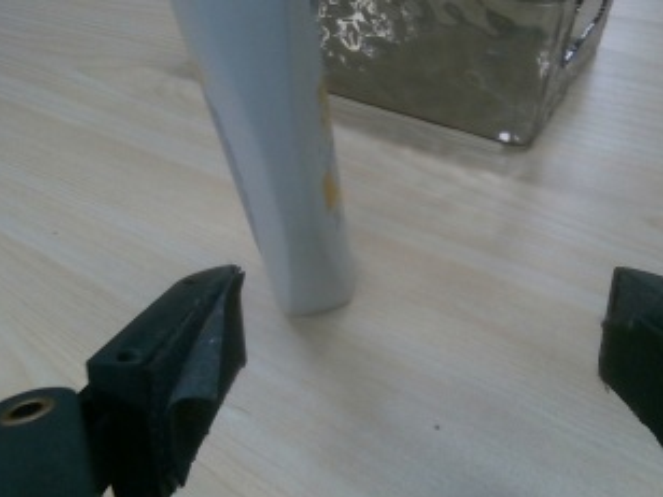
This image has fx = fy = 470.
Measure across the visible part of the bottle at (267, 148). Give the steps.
Physical size ~ 3.0 cm
Endpoints: (229, 162), (331, 126)
Apparent size = sqrt((331 - 229)**2 + (162 - 126)**2) = 108 px
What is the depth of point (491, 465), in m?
0.147
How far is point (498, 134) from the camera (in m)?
0.247
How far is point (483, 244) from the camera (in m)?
0.208
